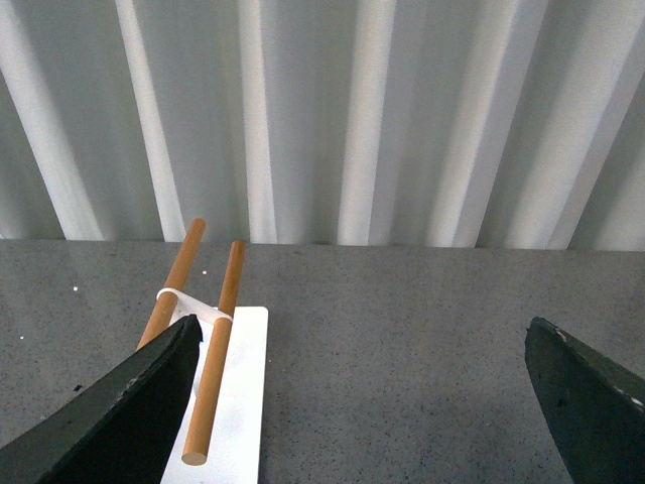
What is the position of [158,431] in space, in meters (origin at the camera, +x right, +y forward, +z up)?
(-0.033, 0.081, -0.037)

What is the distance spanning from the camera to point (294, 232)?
0.66m

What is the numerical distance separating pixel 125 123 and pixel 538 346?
0.62 meters

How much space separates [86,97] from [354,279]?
17.71 inches

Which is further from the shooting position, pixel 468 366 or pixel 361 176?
pixel 361 176

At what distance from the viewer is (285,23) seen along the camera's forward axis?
48.2cm

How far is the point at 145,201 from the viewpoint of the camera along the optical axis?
0.65m

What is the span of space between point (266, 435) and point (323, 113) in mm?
422

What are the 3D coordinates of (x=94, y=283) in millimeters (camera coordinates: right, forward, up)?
(-314, 551, -49)

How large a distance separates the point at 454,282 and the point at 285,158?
0.30 metres

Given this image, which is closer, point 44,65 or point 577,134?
point 44,65

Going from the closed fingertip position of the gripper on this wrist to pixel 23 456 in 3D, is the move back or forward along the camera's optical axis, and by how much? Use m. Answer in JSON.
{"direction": "back", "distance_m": 0.044}

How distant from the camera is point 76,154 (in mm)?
567

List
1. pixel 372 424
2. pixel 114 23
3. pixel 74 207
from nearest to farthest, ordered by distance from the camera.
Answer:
pixel 372 424
pixel 114 23
pixel 74 207

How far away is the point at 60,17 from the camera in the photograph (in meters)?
0.49

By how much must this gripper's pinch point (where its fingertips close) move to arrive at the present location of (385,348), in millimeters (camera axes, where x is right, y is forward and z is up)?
(65, 365, -95)

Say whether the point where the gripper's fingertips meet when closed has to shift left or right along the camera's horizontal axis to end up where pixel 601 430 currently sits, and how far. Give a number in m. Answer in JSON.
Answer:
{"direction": "right", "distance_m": 0.044}

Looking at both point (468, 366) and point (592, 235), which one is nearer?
point (468, 366)

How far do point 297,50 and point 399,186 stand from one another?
249 mm

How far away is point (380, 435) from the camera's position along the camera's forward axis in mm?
374

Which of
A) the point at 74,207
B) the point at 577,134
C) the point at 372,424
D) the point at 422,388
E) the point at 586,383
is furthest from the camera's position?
the point at 74,207

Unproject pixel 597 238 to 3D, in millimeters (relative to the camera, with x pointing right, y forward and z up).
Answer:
(477, 691, 17)

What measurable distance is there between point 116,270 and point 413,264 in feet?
1.45

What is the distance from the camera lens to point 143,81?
497 millimetres

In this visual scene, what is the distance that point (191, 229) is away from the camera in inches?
15.48

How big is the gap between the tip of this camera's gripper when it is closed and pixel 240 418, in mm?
317

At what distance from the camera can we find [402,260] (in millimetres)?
634
